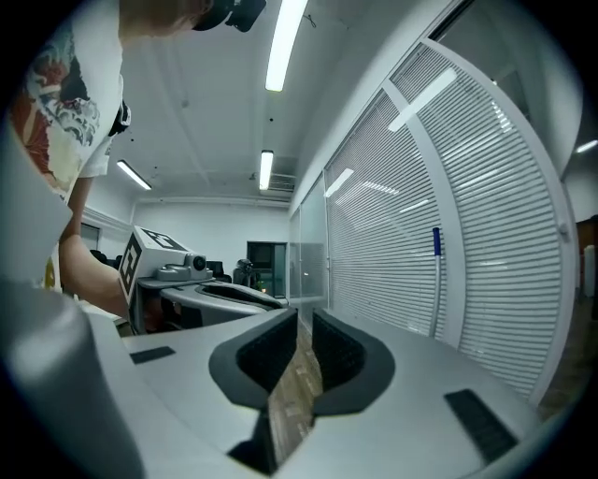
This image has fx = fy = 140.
Pixel (x=259, y=227) has a depth from the camera of 442cm.
Between pixel (x=398, y=230) and pixel (x=291, y=270), the nearer to the camera turns out to be pixel (x=398, y=230).
Going straight from pixel (x=291, y=270) to pixel (x=401, y=298) covers 333cm.
Seen from the camera, of pixel (x=323, y=269) and pixel (x=401, y=298) the further one is pixel (x=323, y=269).
Measured from the camera, pixel (x=241, y=227) is 424cm away.
distance from pixel (x=259, y=227) to pixel (x=323, y=269) is roughly 316cm
The estimated distance from pixel (x=217, y=218) to pixel (x=241, y=227) is 84cm.
